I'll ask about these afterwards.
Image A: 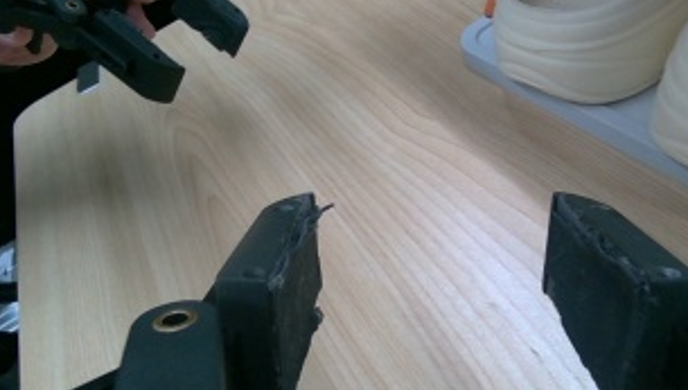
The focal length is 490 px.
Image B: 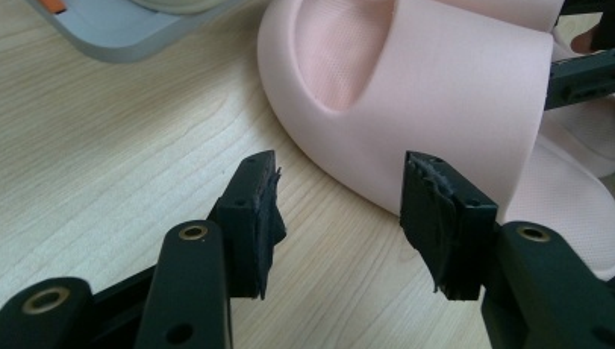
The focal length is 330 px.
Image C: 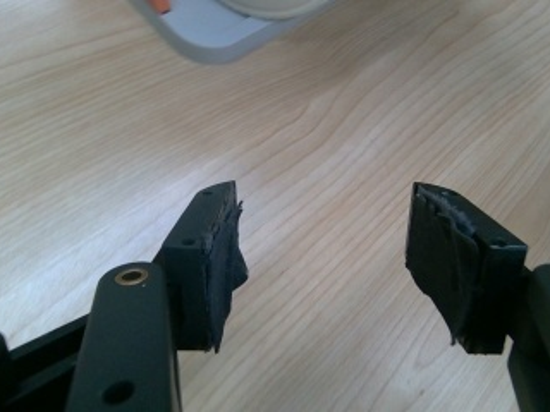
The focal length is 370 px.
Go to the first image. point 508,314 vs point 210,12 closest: point 508,314
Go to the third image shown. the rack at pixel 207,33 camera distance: 18.4 cm
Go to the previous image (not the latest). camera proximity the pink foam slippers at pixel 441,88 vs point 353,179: the pink foam slippers at pixel 441,88
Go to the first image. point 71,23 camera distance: 21.1 cm
